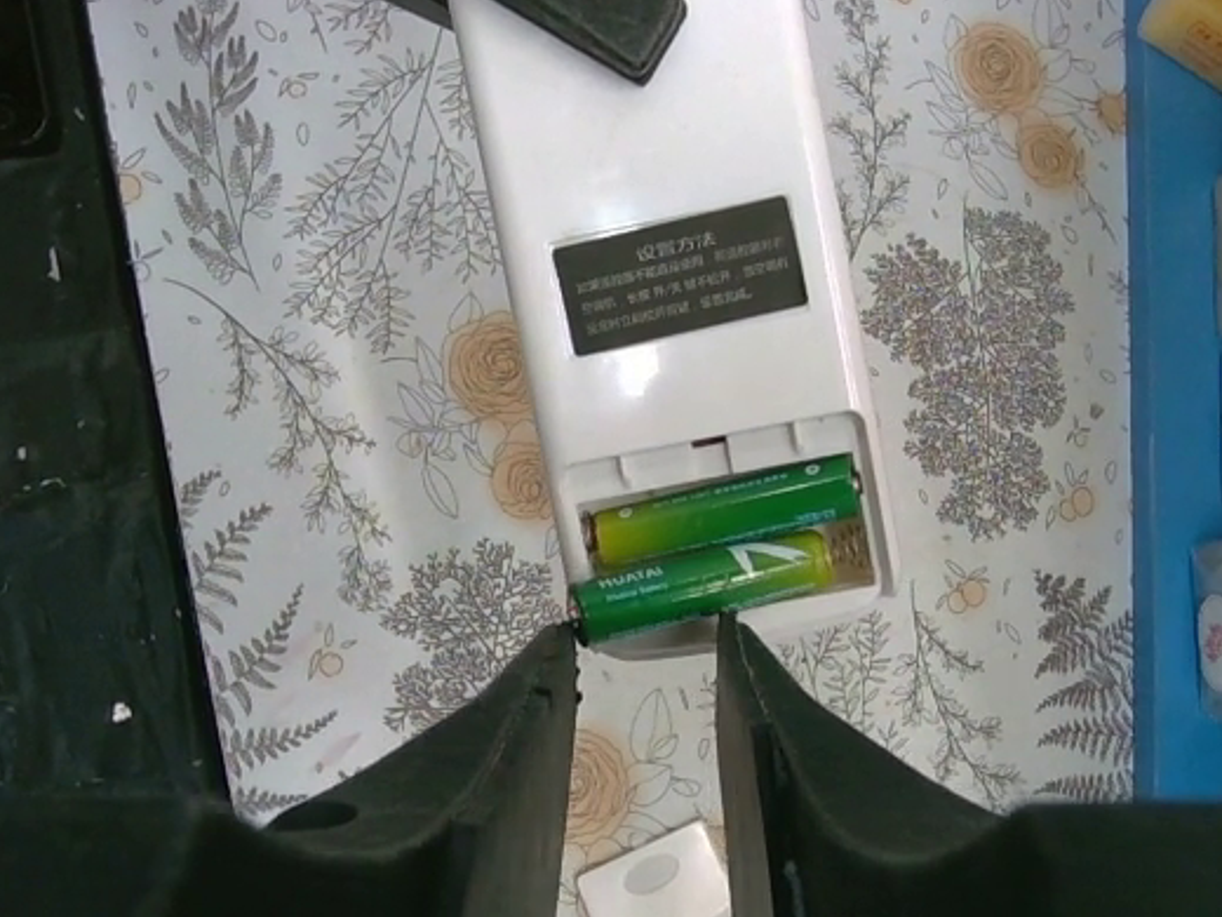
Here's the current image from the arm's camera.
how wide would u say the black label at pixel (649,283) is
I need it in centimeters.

Around 1.7 cm.

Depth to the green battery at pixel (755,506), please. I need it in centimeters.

Around 14.6 cm.

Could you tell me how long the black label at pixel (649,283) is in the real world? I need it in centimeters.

Around 3.6 cm.

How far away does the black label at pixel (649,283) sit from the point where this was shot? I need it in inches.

Around 5.6 in.

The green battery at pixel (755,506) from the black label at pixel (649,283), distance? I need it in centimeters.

Around 3.8 cm.

